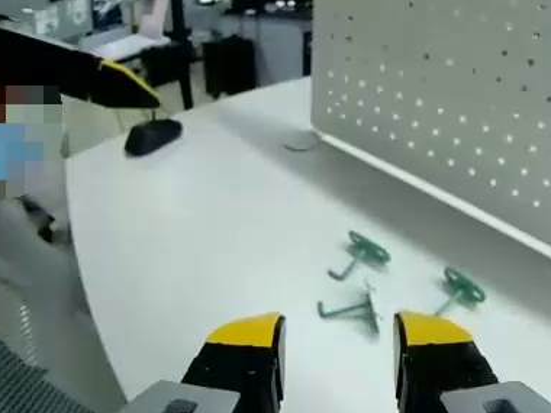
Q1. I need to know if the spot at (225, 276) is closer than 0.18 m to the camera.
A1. no

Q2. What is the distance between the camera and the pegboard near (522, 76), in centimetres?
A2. Somewhere near 18.0 cm.

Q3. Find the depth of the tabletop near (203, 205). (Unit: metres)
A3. Somewhere near 0.335 m.

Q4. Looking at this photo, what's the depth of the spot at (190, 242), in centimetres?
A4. It's 29.2 cm away.

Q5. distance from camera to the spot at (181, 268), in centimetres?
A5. It's roughly 26.7 cm from the lens.

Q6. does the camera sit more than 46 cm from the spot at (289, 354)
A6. no

